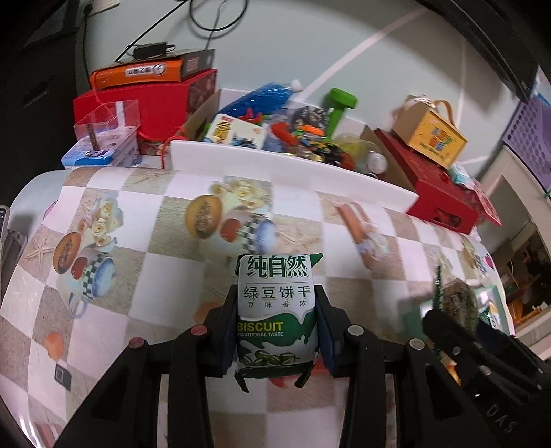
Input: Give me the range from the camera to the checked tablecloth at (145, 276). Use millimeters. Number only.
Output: 165
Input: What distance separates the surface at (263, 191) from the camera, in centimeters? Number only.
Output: 24.6
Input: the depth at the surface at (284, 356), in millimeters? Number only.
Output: 86
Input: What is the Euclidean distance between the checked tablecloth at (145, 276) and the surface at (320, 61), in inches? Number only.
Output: 21.6
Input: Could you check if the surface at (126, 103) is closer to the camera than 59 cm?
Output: Yes
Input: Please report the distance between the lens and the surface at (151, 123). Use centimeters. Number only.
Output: 30.4
